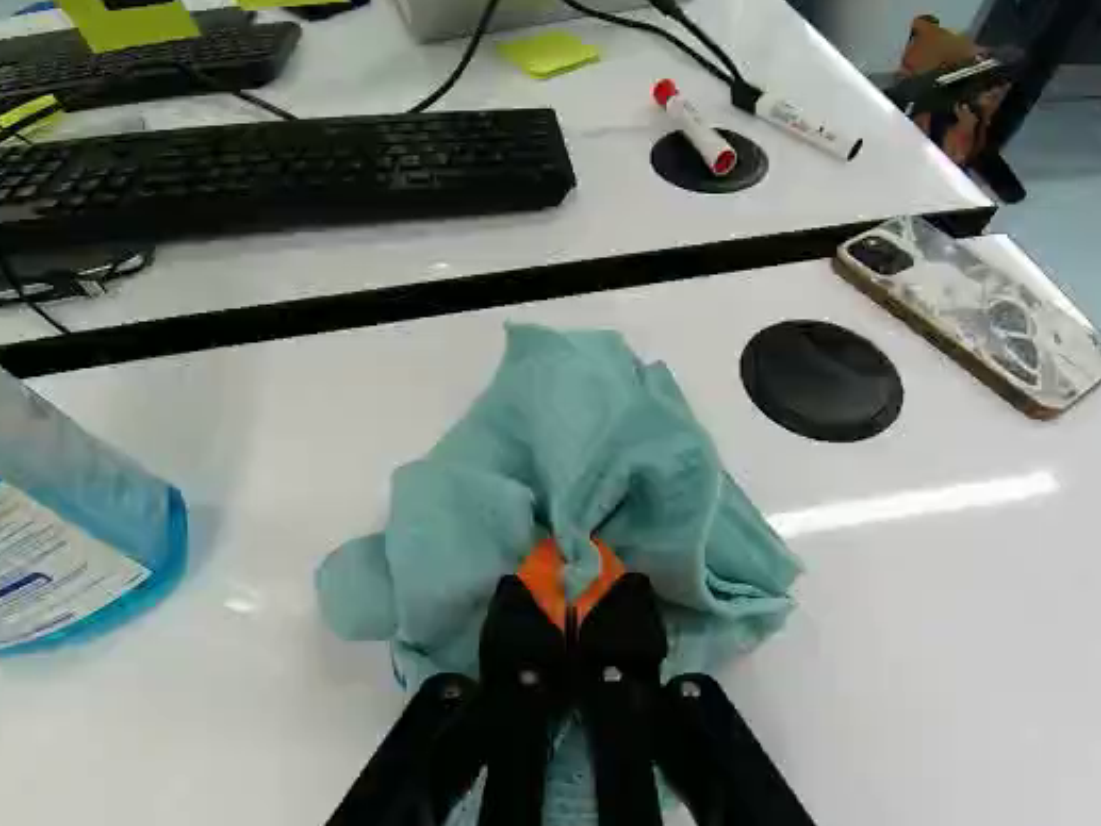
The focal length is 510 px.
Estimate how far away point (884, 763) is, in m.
0.196
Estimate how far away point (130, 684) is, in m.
0.211
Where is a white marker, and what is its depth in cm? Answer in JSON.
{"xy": [720, 156], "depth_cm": 37.3}
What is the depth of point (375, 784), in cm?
10.1
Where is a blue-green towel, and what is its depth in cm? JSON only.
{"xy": [582, 443], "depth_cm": 15.7}
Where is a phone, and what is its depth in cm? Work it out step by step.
Position in the image: (1023, 341)
Edge pixels: (878, 228), (1092, 390)
Apparent size = sqrt((1092 - 878)**2 + (390 - 228)**2) = 268 px
Actual size ~ 15.8 cm
Distance = focal length * actual size / apparent size = 510 * 15.8 / 268 = 30.1 cm
